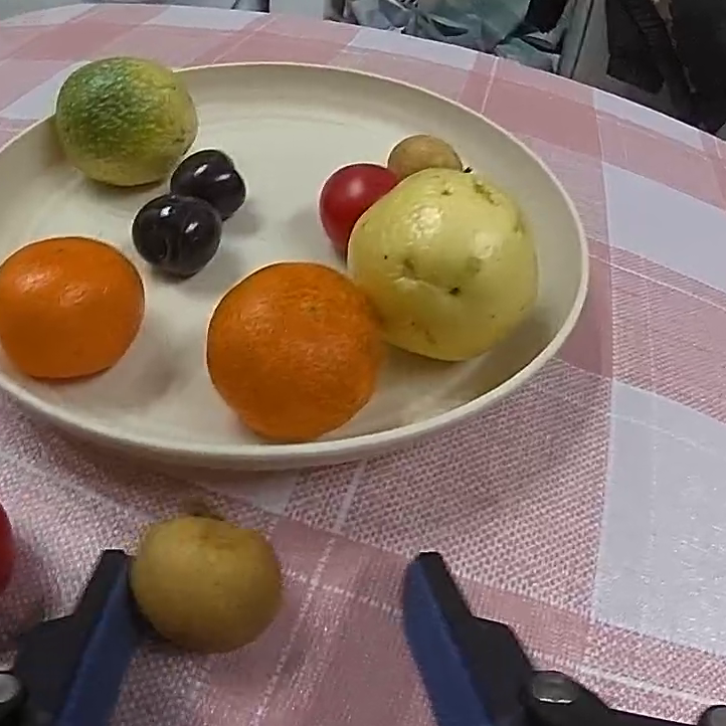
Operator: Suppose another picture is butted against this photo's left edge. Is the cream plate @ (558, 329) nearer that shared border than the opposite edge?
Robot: no
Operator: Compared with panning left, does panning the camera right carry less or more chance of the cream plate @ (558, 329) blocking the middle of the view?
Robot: more
